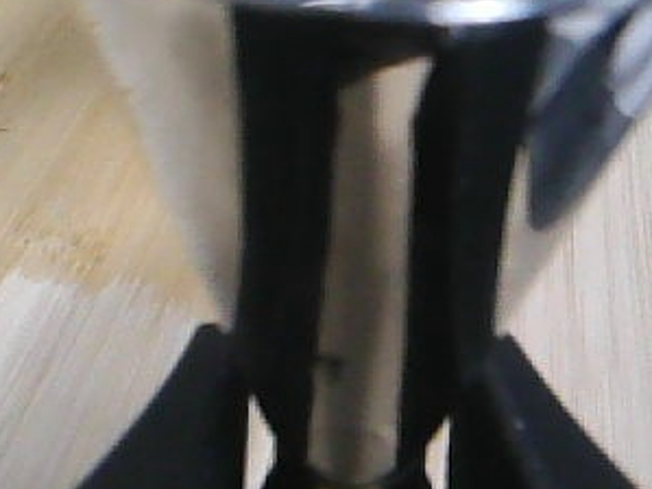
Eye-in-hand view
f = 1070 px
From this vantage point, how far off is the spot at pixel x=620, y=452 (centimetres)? 21.4
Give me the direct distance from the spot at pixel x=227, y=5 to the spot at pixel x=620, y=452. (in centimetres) 17.1
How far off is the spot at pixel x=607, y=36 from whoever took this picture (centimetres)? 6.7
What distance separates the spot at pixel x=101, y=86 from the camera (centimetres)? 27.3
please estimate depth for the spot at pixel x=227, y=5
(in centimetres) 6.4
